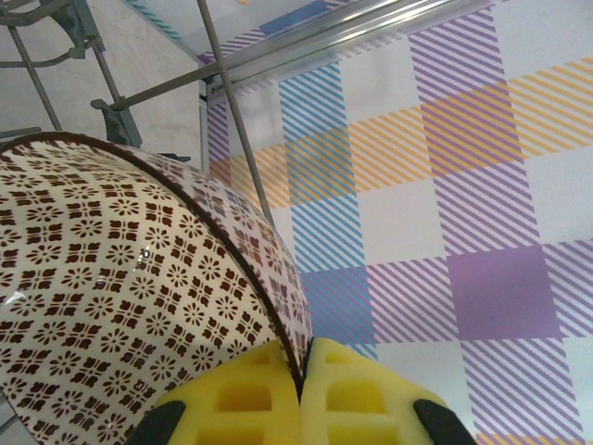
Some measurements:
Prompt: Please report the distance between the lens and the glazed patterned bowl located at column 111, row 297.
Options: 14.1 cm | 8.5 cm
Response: 14.1 cm

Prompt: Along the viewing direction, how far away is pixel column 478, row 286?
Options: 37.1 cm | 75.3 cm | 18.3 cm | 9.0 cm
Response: 37.1 cm

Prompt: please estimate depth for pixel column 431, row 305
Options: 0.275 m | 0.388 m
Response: 0.388 m

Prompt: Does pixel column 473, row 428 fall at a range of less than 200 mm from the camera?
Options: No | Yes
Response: No

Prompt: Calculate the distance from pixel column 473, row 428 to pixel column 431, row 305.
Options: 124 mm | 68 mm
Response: 124 mm

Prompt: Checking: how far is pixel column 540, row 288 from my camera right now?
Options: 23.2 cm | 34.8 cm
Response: 34.8 cm

